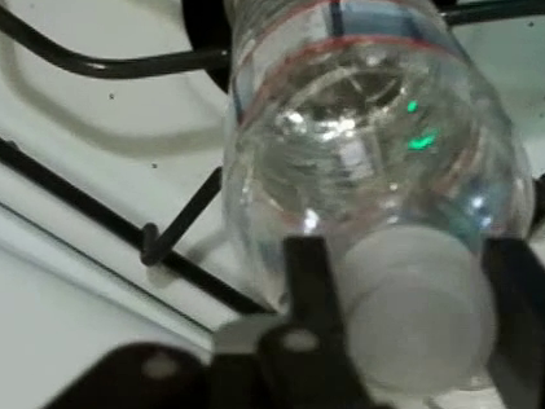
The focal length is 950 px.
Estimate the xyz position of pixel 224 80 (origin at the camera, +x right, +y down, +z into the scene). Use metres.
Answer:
(-0.018, -0.047, 0.359)

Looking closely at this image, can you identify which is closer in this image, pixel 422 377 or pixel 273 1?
pixel 422 377

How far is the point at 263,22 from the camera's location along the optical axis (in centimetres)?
24.2

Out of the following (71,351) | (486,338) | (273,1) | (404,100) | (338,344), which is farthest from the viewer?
(71,351)

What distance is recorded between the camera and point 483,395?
0.396m

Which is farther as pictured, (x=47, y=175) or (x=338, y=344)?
(x=47, y=175)

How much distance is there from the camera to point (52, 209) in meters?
0.360

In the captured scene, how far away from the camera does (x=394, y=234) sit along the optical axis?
16.9cm

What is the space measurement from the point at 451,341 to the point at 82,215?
0.741 ft

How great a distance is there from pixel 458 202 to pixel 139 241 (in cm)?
19.6

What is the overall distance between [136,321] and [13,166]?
0.256 feet

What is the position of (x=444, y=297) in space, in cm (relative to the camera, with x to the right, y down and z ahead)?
(2.9, 1.6, 16.1)

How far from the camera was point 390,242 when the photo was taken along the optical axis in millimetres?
167

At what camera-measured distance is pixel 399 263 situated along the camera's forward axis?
0.533 feet

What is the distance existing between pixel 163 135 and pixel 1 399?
117 millimetres

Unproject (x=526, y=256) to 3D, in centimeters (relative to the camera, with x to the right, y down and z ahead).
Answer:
(4.1, 0.9, 15.8)

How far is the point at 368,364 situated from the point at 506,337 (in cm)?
2.4

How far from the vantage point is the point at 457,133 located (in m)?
0.198

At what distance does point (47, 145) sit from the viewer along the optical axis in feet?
1.198

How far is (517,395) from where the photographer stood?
0.484 feet

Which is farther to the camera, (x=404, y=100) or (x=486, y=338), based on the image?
(x=404, y=100)

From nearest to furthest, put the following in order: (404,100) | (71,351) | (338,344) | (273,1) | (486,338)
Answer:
(338,344), (486,338), (404,100), (273,1), (71,351)

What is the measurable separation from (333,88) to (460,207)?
36 mm
